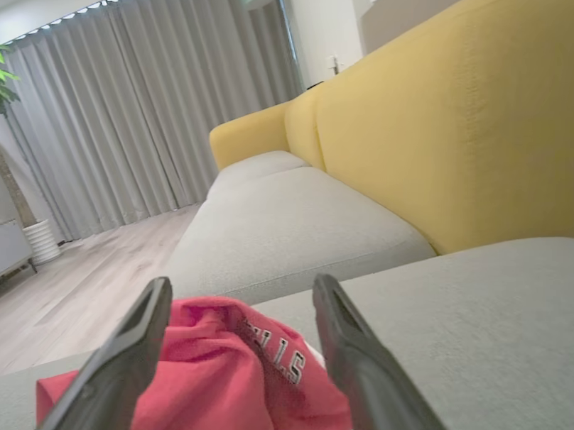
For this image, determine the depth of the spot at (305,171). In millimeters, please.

approximately 1494 millimeters

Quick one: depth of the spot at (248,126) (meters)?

approximately 2.793 meters

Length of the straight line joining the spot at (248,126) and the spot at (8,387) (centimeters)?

approximately 257.4 centimeters

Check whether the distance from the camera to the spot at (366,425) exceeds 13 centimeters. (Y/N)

N

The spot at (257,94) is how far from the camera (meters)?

approximately 3.553 meters

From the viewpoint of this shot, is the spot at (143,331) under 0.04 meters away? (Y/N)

N

